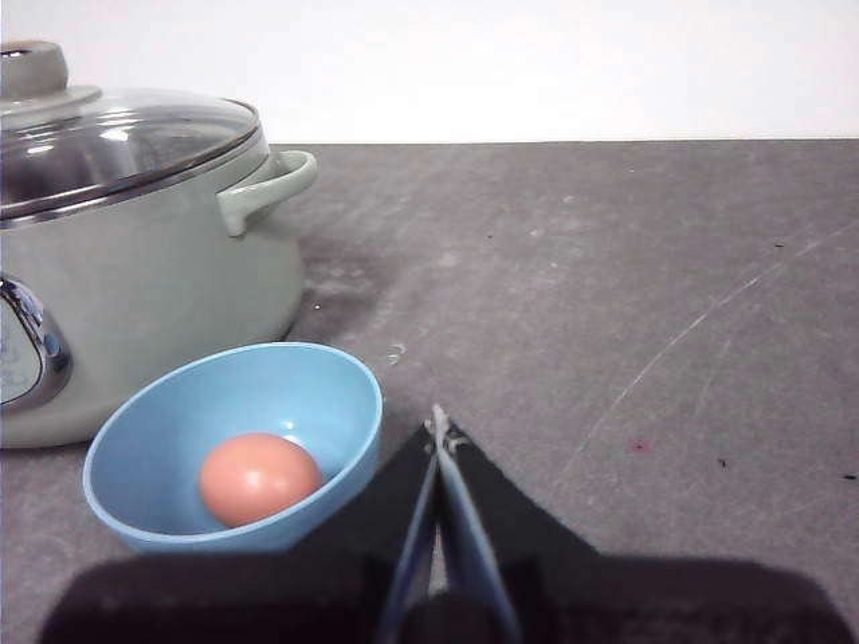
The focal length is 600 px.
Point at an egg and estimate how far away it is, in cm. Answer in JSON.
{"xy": [262, 478], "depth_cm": 25.6}
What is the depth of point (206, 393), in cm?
29.7
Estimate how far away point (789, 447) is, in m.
0.29
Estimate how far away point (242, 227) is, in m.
0.32
